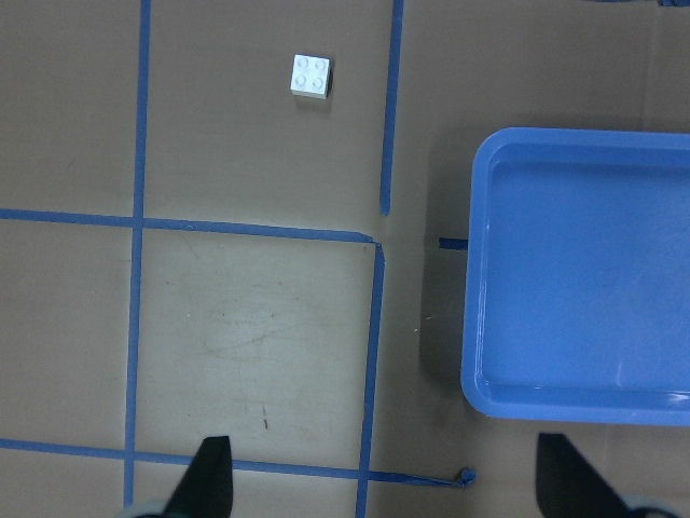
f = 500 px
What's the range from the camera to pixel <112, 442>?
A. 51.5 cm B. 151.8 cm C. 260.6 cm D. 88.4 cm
A.
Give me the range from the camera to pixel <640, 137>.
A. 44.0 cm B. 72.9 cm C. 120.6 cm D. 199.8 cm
A.
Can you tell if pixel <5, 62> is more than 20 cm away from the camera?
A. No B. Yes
B.
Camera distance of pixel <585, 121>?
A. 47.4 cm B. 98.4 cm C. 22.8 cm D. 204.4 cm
A.
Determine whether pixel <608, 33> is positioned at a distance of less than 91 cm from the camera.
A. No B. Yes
B.
